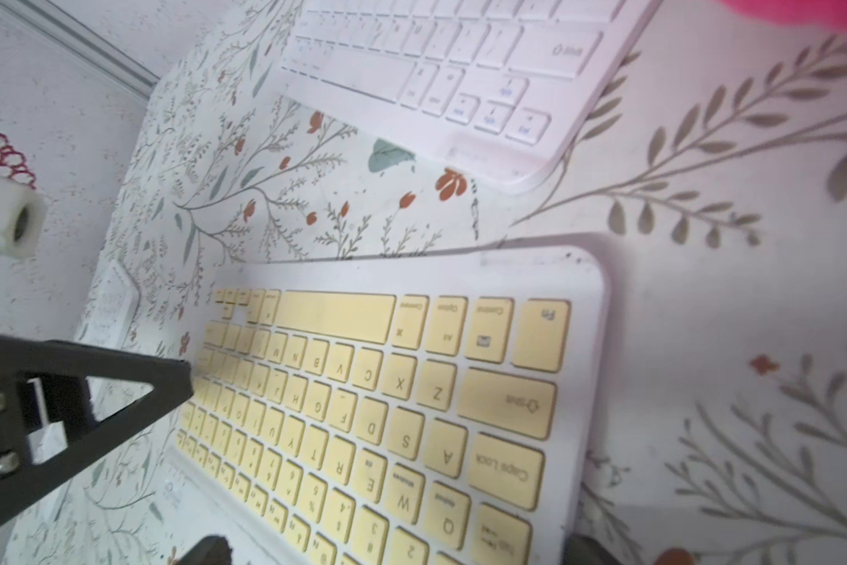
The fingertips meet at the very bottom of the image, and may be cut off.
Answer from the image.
**Question:** how far r the fingers from the yellow keypad at [387, 431]
I need it in inches. Tell me briefly.
**Answer:** About 2 inches straight-line.

